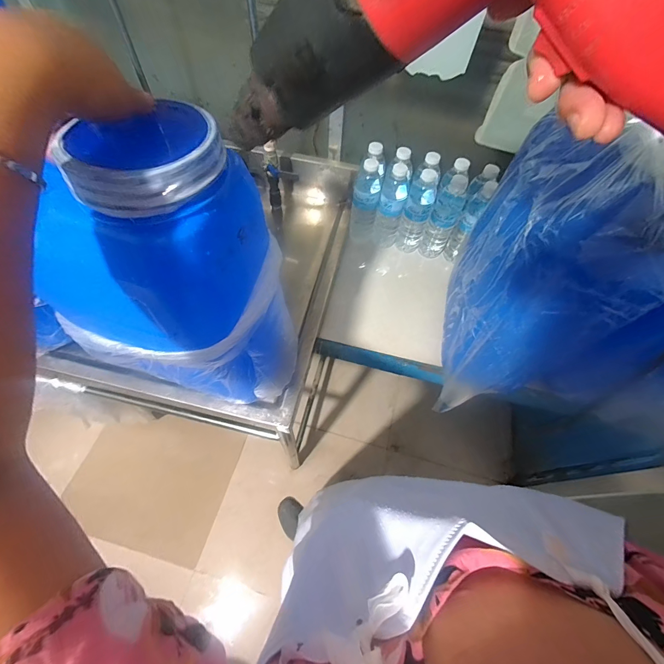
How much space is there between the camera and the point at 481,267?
0.515 m

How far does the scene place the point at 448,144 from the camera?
0.689 metres

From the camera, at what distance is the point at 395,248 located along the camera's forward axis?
82.8 cm

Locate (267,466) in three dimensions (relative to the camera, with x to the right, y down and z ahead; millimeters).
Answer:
(-282, 586, 1387)

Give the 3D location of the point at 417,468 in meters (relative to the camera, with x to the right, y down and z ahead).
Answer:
(0.383, 0.611, 1.428)

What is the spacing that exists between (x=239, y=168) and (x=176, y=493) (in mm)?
1532

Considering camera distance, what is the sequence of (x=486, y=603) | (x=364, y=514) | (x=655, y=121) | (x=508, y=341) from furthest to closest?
(x=508, y=341)
(x=364, y=514)
(x=486, y=603)
(x=655, y=121)

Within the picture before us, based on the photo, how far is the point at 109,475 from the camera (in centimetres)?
133.2

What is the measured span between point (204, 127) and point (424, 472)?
4.925 ft

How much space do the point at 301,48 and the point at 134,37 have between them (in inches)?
35.19

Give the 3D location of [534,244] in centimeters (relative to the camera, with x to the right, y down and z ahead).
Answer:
(24.3, -10.5, 38.4)

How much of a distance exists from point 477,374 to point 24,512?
0.579 meters

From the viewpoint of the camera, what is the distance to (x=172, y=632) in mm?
157

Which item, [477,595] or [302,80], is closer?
[302,80]

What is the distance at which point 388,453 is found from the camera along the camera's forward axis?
141.8 cm

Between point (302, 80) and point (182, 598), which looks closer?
point (302, 80)

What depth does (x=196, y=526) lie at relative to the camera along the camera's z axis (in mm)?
1388

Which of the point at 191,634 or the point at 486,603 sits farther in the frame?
the point at 486,603

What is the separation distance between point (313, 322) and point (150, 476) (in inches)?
48.74

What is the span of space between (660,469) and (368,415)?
93.1 cm

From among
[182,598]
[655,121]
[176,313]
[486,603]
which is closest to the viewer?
[655,121]

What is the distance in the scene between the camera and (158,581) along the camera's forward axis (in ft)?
3.608

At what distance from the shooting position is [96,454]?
4.385 ft
